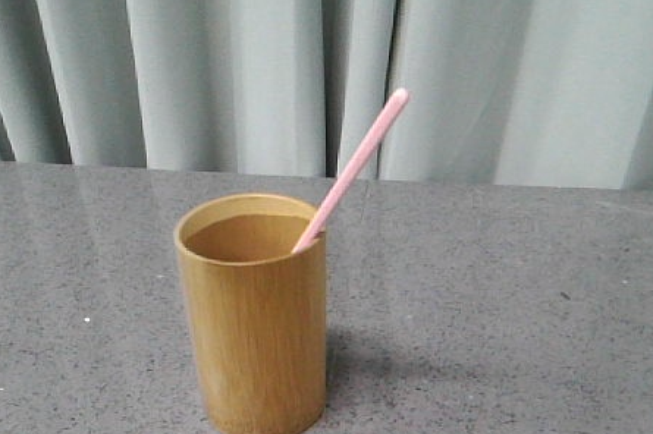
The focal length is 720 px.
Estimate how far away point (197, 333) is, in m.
0.40
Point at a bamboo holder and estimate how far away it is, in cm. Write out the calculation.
Position in the image: (253, 293)
Opposite edges: (190, 328), (325, 306)
Size in the image = sqrt((325 - 190)^2 + (328 - 306)^2) = 137 px
Actual size ≈ 7.6 cm
Depth = focal length * actual size / size in the image = 720 * 7.6 / 137 = 39.9 cm
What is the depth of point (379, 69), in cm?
66.9
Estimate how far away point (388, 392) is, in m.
0.47
